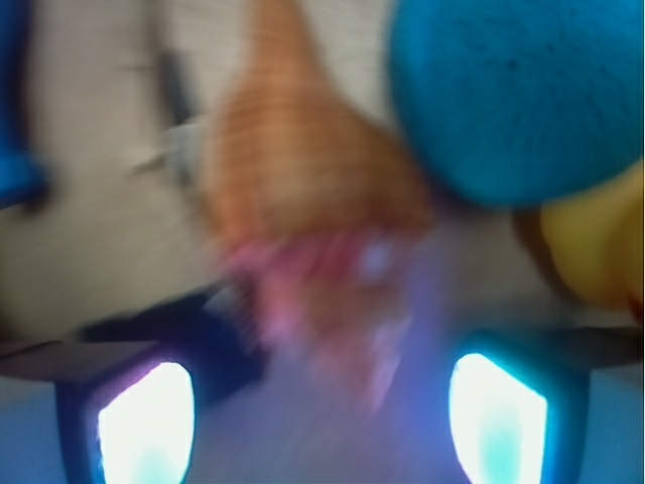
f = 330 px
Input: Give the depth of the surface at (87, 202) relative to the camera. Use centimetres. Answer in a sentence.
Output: Along the camera's viewing axis, the surface at (87, 202) is 8.0cm out.
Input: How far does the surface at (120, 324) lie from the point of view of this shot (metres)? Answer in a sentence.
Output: Looking through the camera, the surface at (120, 324) is about 0.083m away.
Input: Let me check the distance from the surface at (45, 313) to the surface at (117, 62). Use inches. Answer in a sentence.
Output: The distance of the surface at (45, 313) from the surface at (117, 62) is about 2.7in.
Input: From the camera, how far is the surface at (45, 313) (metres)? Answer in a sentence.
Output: The camera sees the surface at (45, 313) at a depth of 0.084m.
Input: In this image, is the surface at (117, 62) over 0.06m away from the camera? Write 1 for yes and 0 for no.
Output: 1
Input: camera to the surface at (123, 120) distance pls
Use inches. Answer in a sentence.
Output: The camera is separated from the surface at (123, 120) by 3.1in.
